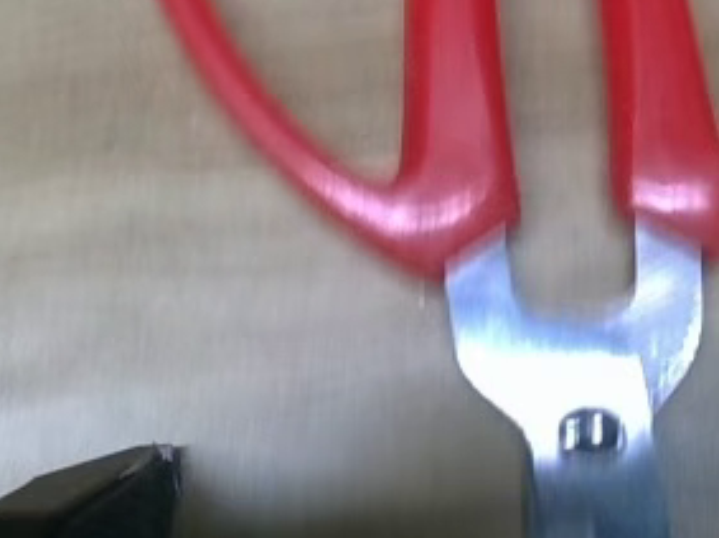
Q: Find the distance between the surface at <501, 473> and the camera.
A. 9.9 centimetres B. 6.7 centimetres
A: A. 9.9 centimetres
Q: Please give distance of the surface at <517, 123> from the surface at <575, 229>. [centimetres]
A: 1.4 centimetres.
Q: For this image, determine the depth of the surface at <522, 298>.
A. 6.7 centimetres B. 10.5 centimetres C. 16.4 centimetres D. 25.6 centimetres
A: B. 10.5 centimetres
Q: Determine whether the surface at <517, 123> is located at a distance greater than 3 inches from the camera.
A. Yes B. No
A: A. Yes
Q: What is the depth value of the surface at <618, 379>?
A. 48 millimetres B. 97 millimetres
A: B. 97 millimetres
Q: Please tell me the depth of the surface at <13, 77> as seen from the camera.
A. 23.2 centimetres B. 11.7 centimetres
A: B. 11.7 centimetres
